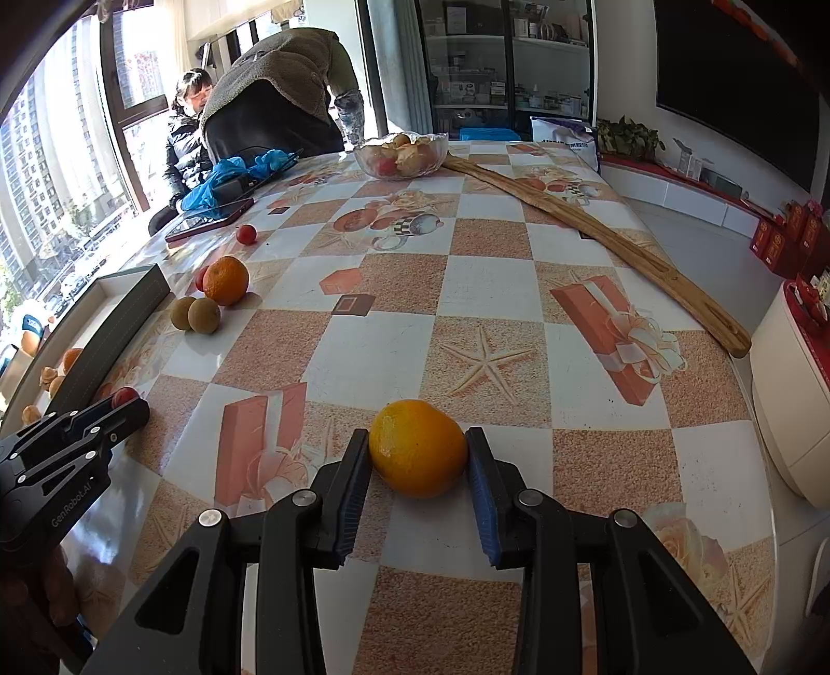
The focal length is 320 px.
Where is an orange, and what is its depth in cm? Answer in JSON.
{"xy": [416, 446], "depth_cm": 10.0}
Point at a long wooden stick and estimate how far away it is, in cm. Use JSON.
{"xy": [652, 268], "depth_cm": 17.5}
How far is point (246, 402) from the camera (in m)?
0.152
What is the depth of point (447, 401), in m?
0.143
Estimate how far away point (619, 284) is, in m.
0.184
